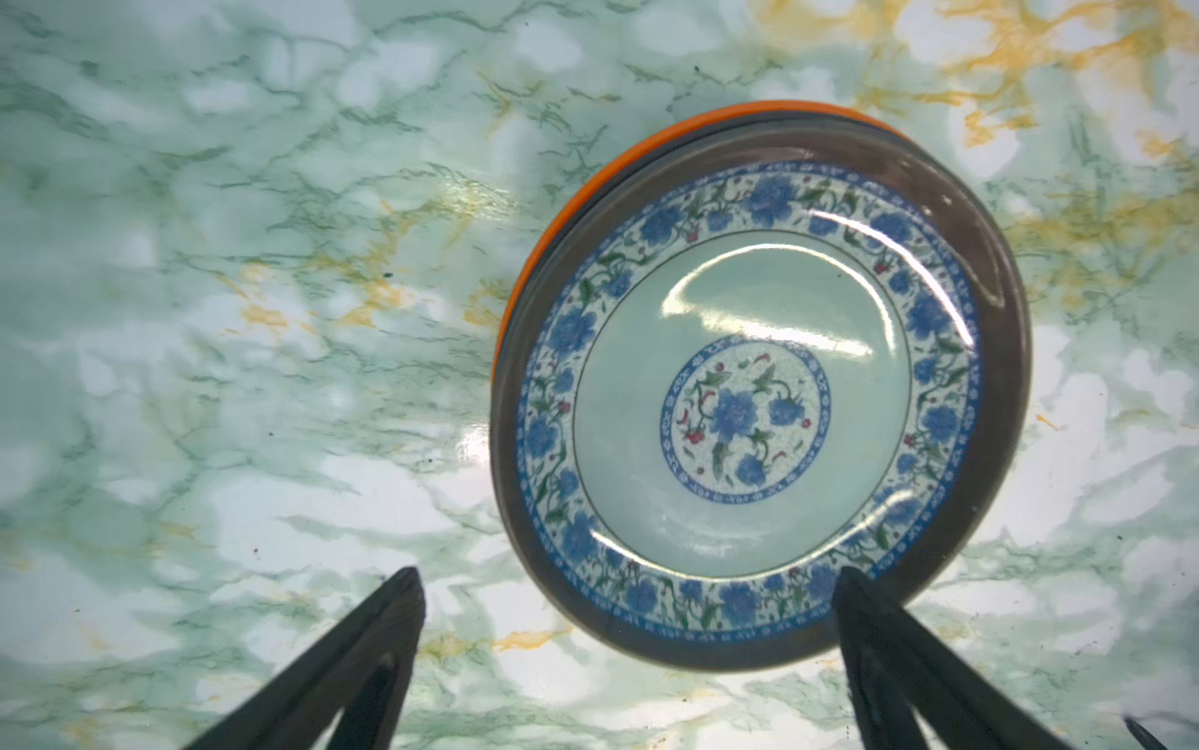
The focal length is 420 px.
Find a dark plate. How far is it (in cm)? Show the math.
Location: (998, 311)
Endpoints: (569, 619), (937, 162)
Apparent size = √((937 - 569)² + (619 - 162)²) = 587 px
Actual size ≈ 14.8 cm
Depth = focal length × actual size / apparent size = 420 × 14.8 / 587 = 10.6 cm
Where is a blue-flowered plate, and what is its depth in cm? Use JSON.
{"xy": [747, 416], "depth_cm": 12.8}
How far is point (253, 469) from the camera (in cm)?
15.3
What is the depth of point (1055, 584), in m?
0.204
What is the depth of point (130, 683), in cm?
18.2
